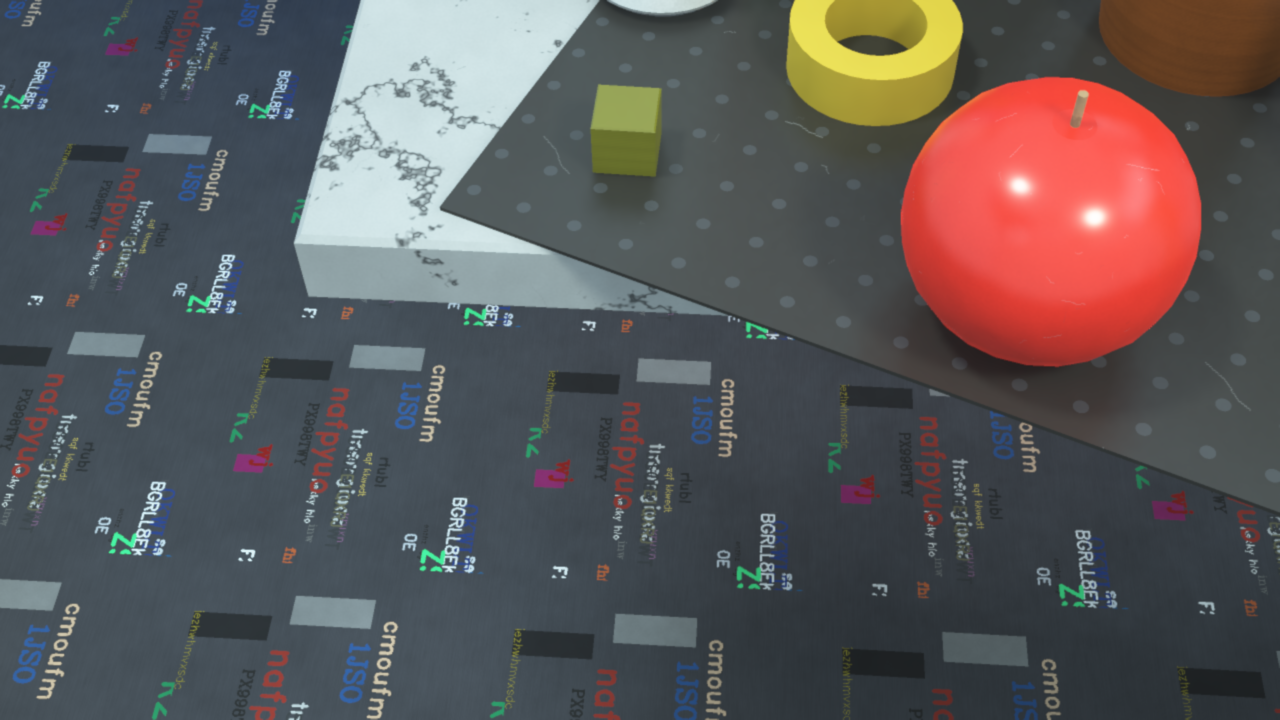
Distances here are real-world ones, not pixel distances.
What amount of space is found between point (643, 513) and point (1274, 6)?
78.9cm

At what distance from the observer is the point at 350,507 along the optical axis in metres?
1.205

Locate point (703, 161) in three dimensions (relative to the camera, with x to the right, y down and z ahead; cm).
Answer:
(1.9, -6.1, 48.3)

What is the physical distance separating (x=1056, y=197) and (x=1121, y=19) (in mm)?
142

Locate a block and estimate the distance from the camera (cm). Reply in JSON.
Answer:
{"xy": [626, 130], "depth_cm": 46.5}

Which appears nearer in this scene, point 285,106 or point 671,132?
point 671,132

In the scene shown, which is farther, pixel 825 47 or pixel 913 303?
pixel 825 47

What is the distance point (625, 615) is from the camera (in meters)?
1.145

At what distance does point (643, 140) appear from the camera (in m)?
0.467

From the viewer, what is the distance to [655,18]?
52.4 cm

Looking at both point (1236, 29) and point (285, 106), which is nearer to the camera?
point (1236, 29)

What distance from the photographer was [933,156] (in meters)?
0.406

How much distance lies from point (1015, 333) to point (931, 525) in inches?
31.89

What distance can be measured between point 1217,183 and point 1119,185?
10.9 centimetres

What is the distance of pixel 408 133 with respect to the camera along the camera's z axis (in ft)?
1.623

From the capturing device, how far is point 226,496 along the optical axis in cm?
121.2

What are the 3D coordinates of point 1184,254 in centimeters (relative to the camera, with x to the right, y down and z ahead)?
(13.6, -2.6, 39.4)

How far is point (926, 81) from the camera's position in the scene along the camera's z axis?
48.2 cm
